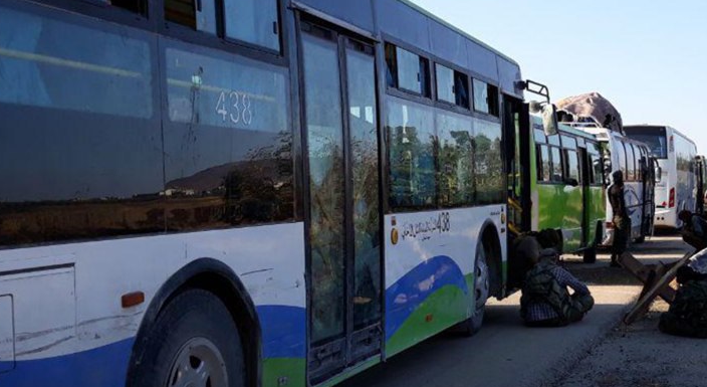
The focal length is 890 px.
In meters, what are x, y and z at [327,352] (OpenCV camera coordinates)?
(-0.18, 1.14, 6.48)

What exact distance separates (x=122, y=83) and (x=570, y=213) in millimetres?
15088

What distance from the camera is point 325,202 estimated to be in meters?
6.47

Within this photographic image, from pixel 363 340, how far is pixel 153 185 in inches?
118

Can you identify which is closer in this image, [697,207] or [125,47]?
[125,47]

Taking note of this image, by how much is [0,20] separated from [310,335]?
3223 millimetres

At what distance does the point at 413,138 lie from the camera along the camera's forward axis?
827 centimetres

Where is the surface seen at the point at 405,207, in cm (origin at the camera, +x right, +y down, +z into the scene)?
(46, 13, 795)

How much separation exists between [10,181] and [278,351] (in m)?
2.46

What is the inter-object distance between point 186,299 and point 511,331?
6940 millimetres

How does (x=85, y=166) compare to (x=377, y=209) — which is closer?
(x=85, y=166)

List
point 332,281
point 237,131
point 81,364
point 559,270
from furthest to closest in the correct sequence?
point 559,270
point 332,281
point 237,131
point 81,364

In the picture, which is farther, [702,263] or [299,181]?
[702,263]

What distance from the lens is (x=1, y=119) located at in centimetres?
363

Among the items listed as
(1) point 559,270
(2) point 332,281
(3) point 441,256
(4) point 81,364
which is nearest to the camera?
(4) point 81,364

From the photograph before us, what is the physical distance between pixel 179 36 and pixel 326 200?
2.03 metres

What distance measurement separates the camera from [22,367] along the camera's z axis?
3.68m

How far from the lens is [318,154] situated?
6.40m

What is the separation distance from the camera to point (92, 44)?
13.6ft

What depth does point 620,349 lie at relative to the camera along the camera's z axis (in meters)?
9.43

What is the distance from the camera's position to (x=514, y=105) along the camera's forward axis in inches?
494

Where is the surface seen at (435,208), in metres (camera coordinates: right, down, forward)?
(0.81, 0.15, 8.76)

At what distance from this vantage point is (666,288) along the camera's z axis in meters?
11.2
